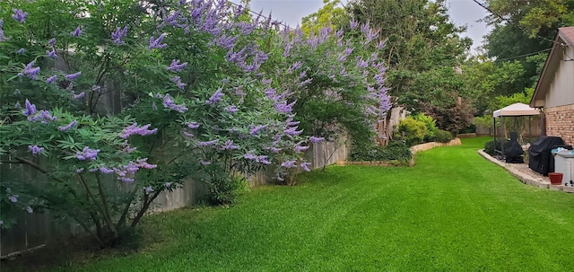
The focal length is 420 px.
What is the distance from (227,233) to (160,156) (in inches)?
56.0

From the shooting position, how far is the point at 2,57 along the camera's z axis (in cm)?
293

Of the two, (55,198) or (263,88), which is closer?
(55,198)

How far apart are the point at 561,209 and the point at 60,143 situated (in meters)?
7.36

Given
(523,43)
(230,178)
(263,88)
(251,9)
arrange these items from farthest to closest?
(523,43) > (251,9) > (230,178) > (263,88)

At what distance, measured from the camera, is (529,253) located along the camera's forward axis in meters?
4.49

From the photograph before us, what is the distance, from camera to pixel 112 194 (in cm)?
450

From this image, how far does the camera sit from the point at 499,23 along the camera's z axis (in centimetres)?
2711

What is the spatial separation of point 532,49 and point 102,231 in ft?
91.2

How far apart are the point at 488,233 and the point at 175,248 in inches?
150

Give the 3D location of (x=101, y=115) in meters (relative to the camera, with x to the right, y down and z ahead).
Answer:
(-1.90, -0.21, 4.31)

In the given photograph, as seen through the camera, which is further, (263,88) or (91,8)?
(263,88)

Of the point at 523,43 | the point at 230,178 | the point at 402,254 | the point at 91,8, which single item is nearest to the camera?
the point at 91,8

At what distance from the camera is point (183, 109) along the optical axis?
3473 millimetres

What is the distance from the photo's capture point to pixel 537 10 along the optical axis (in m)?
20.6

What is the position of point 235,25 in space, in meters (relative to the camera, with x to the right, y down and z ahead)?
(-0.67, -1.44, 5.49)

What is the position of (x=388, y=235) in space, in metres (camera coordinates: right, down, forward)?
(1.25, 1.23, 5.18)

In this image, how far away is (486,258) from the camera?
4312 mm

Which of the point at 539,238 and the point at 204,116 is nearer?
the point at 204,116

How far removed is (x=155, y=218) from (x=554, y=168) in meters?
9.35

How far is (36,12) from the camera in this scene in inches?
137

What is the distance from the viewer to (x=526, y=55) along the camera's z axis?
2502 centimetres

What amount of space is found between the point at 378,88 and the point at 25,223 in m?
8.30
